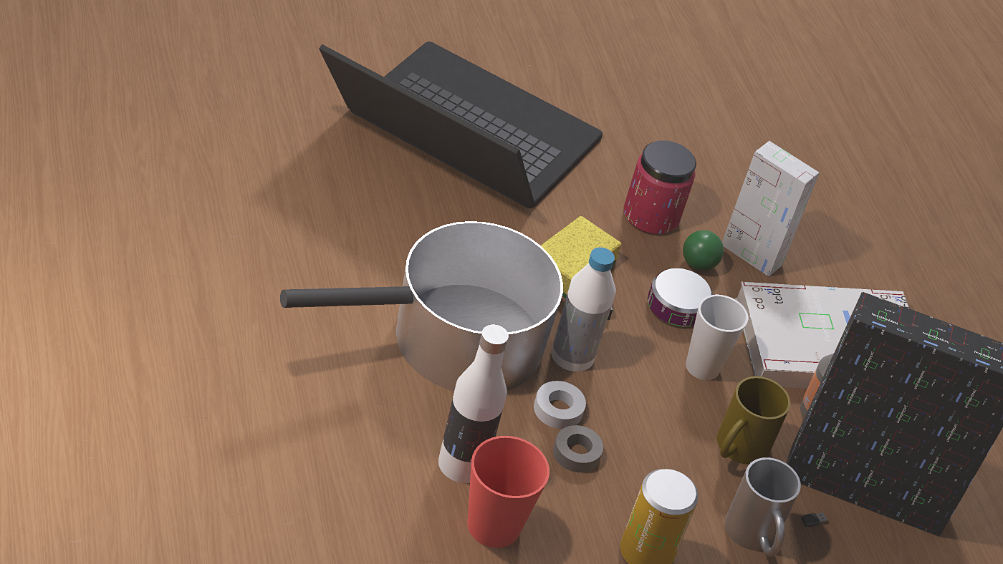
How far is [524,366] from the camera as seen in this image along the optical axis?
220.1 cm

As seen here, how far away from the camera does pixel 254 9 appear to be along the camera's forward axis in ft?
8.807

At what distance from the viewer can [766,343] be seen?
2.316m

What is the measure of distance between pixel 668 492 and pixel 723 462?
229 mm

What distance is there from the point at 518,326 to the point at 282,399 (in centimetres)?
33.9

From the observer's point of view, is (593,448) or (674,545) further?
(593,448)

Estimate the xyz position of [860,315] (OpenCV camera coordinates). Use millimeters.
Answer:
(411, 39, 2002)

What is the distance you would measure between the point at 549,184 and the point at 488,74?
25.1 centimetres

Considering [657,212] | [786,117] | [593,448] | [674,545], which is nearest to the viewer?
[674,545]

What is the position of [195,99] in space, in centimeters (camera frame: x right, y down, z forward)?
(-43.9, -26.3, 251.2)

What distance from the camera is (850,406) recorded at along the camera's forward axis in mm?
2082

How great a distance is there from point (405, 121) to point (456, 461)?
57.3 centimetres

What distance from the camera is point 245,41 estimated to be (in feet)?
8.615

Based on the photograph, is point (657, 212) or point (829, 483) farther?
point (657, 212)

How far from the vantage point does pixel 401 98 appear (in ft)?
7.711

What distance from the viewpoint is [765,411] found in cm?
222.1

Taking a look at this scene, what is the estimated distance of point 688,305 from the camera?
2337 millimetres
